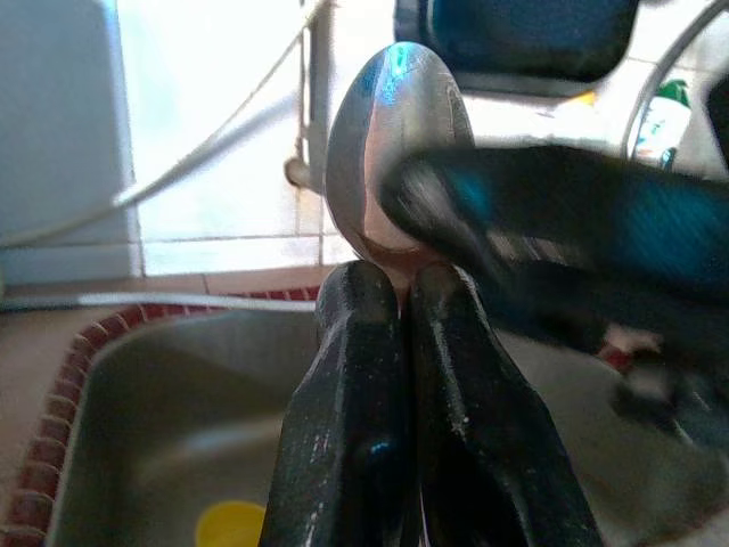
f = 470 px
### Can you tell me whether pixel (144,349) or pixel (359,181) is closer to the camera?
Pixel (359,181)

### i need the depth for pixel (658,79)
626 millimeters

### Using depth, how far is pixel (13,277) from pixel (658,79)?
805 millimeters

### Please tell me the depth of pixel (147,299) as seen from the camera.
414 millimeters

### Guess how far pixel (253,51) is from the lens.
447 millimeters

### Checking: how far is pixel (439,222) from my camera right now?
85 millimeters

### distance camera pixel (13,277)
423 millimeters

